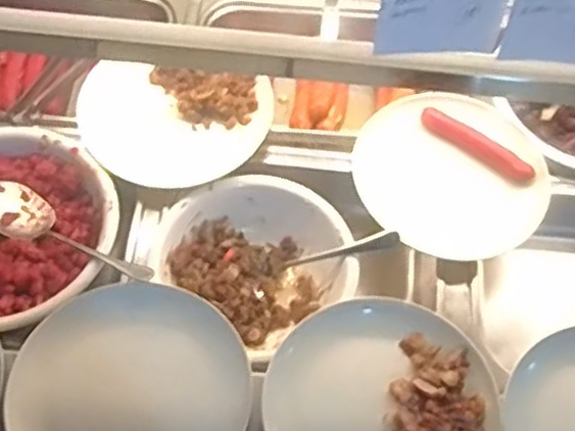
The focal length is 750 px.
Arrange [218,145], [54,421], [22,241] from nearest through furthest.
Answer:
[54,421], [22,241], [218,145]

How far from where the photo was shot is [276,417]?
0.69 metres

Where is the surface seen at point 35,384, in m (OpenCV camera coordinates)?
(-0.234, 0.157, 0.693)

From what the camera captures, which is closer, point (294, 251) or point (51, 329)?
point (51, 329)

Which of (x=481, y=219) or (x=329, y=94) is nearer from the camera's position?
(x=481, y=219)

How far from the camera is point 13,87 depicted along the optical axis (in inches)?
37.65

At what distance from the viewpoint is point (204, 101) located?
0.89 m

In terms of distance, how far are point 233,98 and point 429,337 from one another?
36.3 cm

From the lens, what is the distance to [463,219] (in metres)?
0.84

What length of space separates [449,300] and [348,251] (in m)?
0.12

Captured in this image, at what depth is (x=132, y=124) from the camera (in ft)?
2.92

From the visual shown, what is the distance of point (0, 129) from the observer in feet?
2.83

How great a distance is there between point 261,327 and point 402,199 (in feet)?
0.70

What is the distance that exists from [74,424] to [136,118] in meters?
0.37

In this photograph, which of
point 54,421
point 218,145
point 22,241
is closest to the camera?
point 54,421

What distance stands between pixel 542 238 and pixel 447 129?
7.08 inches

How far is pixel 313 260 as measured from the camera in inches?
33.52

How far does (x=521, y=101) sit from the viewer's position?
38.80 inches

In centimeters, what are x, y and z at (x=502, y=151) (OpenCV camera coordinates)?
(25.1, -7.4, 87.8)

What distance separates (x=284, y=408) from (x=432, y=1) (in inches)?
15.23

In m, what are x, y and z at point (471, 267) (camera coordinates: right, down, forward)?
(0.200, 0.057, 0.815)

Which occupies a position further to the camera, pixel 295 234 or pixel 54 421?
pixel 295 234

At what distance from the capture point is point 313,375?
71.6cm
